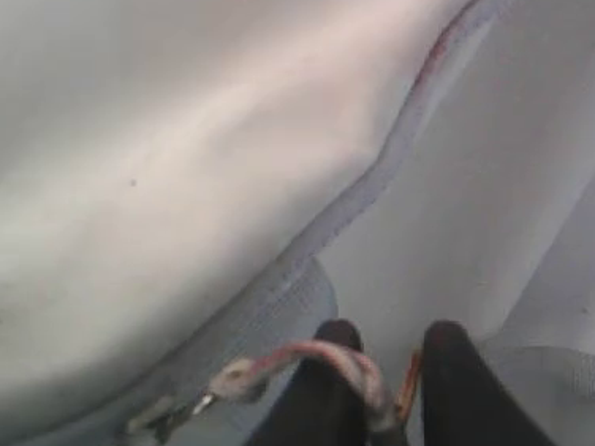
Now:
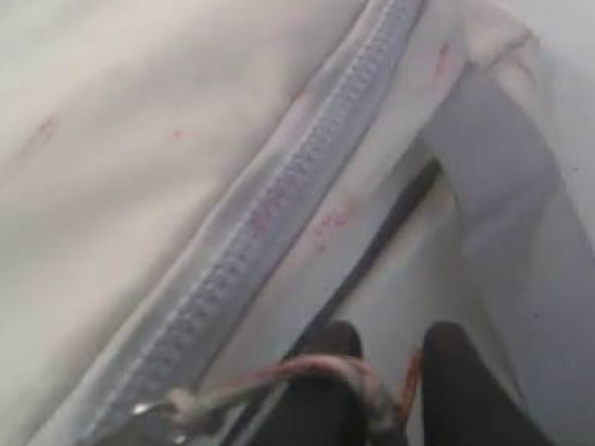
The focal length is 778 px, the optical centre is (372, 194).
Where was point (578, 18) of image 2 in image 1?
out of view
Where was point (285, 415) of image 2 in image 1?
on the gripper
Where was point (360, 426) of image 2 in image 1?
on the gripper
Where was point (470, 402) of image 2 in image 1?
on the gripper
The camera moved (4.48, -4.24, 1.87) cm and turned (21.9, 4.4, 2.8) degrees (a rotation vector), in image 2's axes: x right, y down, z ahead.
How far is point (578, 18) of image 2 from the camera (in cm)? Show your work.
In image 1: out of view, so can't triangulate
Estimated depth ≈ 37.7 cm
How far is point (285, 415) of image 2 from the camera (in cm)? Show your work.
In image 1: it moves with the camera, so can't triangulate
Estimated depth ≈ 9.2 cm
